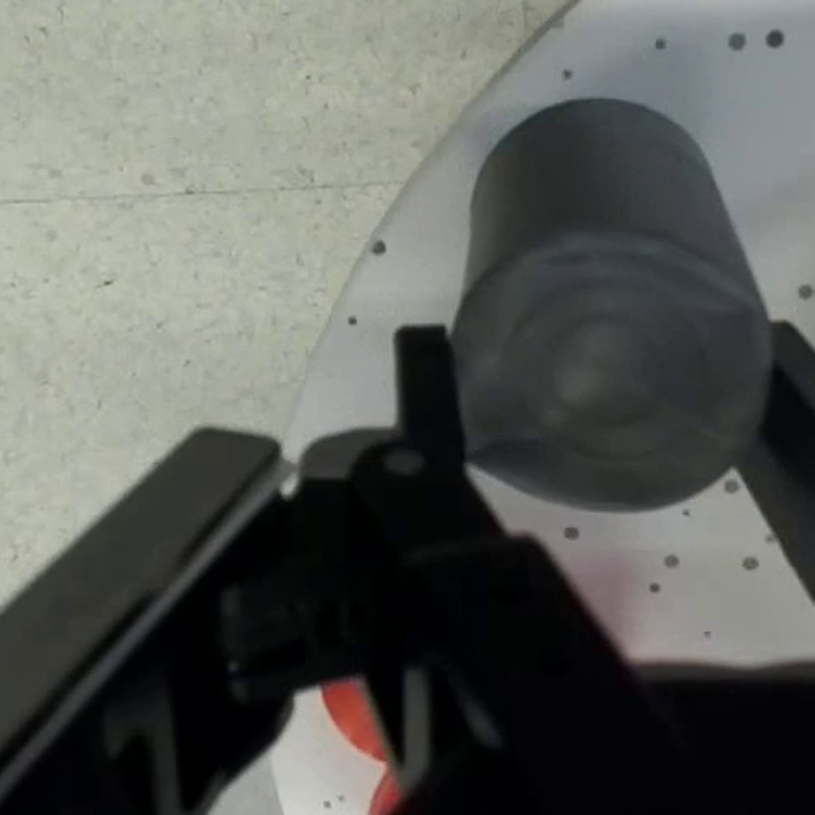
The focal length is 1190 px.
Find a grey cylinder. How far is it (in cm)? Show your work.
Location: (614, 322)
Endpoints: (461, 304), (762, 304)
Apparent size = 762 - 461 = 301 px
Real size ≈ 3.8 cm
Distance = focal length × real size / apparent size = 1190 × 3.8 / 301 = 15.0 cm
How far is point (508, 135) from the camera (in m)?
0.215
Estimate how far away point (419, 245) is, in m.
0.231
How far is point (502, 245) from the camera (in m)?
0.162
